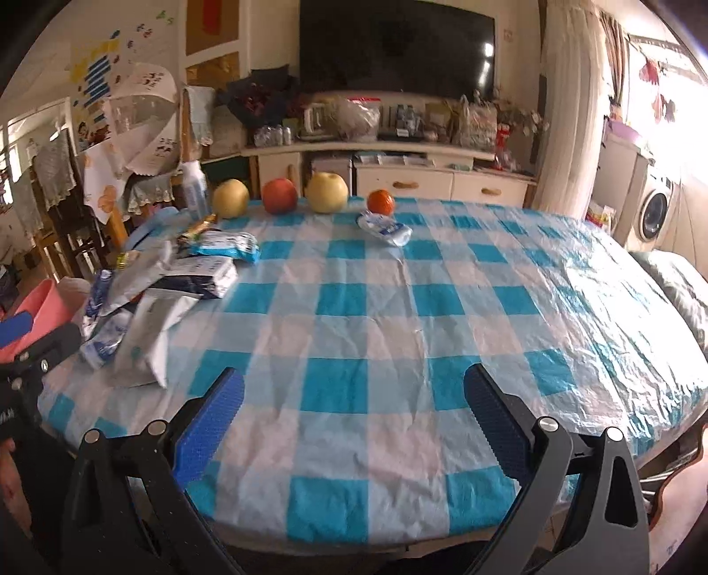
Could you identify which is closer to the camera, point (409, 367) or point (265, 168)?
point (409, 367)

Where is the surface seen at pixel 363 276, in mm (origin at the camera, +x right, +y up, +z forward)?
(9, 21, 350)

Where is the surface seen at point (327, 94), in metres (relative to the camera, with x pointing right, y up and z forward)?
(-0.175, 1.203, 1.326)

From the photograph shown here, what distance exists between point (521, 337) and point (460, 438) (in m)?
0.14

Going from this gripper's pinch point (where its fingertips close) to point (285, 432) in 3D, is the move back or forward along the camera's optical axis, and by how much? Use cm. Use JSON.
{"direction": "forward", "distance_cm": 6.1}

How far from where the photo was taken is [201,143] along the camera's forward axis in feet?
4.00

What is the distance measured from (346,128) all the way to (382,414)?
1.45 m

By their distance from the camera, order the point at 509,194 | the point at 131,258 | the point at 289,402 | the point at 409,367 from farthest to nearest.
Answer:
the point at 509,194 → the point at 131,258 → the point at 409,367 → the point at 289,402

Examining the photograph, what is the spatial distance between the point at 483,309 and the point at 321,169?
4.285 feet

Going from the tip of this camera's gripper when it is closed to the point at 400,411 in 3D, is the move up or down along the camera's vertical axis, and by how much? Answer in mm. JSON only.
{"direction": "down", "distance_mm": 60}

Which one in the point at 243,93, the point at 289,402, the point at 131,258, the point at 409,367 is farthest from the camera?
the point at 243,93

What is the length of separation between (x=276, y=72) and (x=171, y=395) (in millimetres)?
1757

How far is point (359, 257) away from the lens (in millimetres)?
384

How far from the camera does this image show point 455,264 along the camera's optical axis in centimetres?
37.4

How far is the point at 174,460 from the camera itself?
5.2cm

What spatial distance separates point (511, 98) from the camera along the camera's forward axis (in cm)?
125.7

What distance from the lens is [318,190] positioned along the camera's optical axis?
47.6cm

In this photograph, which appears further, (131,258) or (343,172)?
(343,172)

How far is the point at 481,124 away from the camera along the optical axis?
1221 millimetres

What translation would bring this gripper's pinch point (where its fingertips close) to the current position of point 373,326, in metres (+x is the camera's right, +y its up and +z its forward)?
(0.017, 0.002, 0.152)

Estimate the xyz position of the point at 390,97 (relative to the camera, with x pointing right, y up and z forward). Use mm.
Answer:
(207, 1195, 1346)

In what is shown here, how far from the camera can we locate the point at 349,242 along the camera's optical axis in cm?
41.8

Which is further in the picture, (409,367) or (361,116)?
(361,116)

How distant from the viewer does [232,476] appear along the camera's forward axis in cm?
15.5

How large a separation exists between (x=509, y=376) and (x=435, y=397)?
8.1 cm

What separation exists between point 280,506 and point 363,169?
149.4cm

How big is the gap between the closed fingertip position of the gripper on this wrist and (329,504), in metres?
0.11
